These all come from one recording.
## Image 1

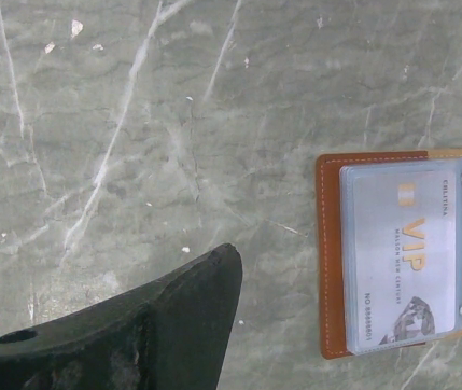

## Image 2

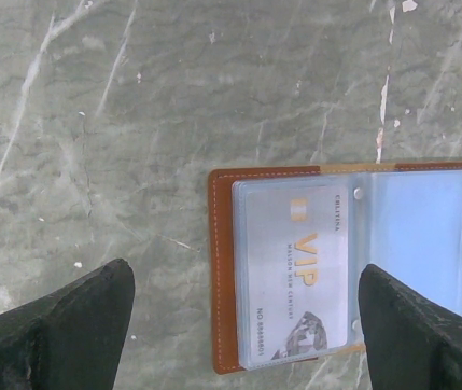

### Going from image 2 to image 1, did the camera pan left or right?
left

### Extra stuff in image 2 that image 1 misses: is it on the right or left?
right

